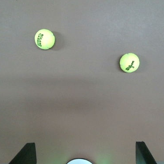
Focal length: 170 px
(1) What's the distance from my viewpoint to the outer ball at x=44, y=39?
A) 305 mm
B) 582 mm
Solution: B
(2) Tell me the distance from the camera to the point at x=72, y=122.
A) 701 mm
B) 2629 mm
C) 1357 mm
D) 5094 mm
Solution: A
(3) Need depth of the point at x=138, y=2 from the camera.
A) 582 mm
B) 1558 mm
C) 953 mm
D) 356 mm
Solution: A
